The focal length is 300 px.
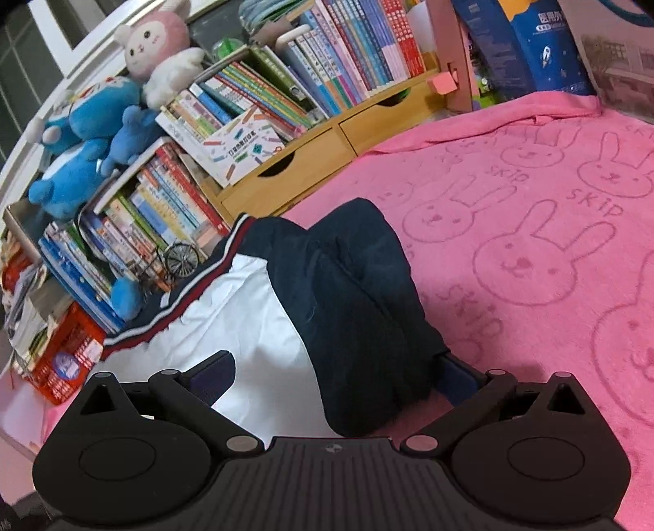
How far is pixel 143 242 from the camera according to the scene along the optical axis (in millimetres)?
503

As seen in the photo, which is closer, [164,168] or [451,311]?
[451,311]

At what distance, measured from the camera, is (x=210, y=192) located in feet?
1.578

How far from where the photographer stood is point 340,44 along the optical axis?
425 millimetres

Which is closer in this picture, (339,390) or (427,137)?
(339,390)

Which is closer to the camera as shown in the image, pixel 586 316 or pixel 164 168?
pixel 586 316

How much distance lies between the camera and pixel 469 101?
37.3 cm

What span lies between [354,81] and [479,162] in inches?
12.16

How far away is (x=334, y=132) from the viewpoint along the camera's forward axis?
1.551 feet

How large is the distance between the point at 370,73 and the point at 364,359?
21.30 inches

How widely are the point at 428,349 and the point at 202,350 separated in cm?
18.8

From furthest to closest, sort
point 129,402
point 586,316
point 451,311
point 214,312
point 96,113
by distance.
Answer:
point 96,113, point 214,312, point 451,311, point 586,316, point 129,402

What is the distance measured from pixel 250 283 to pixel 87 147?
1.590 ft

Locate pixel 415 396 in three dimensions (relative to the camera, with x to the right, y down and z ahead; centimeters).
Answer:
(3.4, 4.8, 11.9)

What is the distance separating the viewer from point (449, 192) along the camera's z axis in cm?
27.4

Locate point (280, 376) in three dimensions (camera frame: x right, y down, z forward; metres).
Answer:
(-0.031, 0.057, 0.175)

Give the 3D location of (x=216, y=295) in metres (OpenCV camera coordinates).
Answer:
(-0.116, 0.014, 0.289)

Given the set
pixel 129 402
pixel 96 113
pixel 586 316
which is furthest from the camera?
pixel 96 113

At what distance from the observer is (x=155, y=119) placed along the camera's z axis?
443 millimetres

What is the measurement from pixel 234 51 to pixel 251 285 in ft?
1.535

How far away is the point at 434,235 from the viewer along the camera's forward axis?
237 mm

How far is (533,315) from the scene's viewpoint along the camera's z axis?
0.137 m

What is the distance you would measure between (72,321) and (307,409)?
1.995ft
